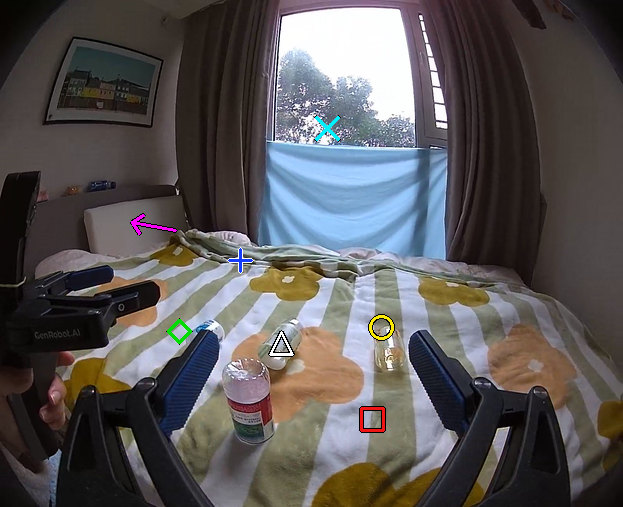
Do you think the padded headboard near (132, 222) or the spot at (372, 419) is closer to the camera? spot at (372, 419)
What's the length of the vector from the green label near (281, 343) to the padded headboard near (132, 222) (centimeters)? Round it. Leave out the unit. 101
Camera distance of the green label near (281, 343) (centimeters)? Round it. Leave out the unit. 43
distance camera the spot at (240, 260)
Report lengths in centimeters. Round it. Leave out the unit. 95
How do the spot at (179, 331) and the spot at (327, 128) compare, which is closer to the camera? spot at (179, 331)
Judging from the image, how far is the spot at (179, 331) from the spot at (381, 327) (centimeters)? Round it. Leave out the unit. 50
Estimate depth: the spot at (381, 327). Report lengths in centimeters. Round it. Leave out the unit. 56
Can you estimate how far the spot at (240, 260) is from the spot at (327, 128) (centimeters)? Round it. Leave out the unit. 90
